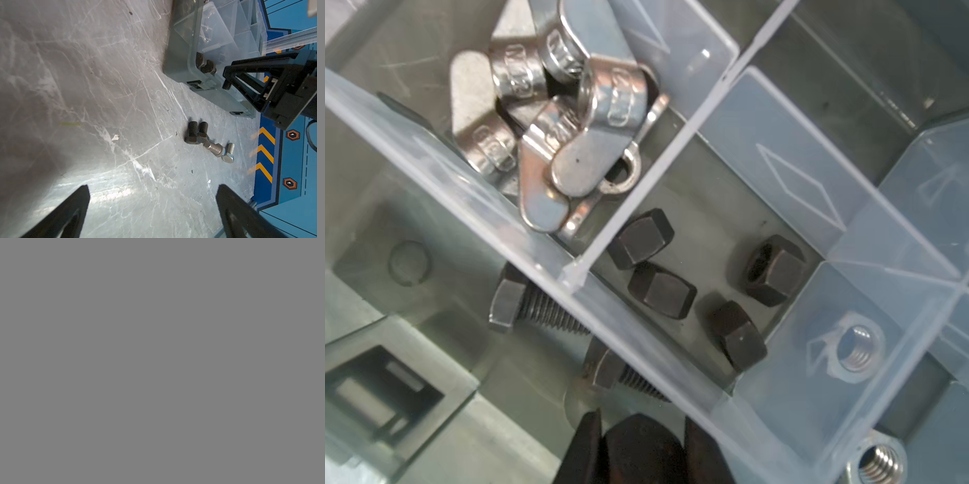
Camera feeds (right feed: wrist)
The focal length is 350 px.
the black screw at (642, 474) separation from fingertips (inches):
0.5
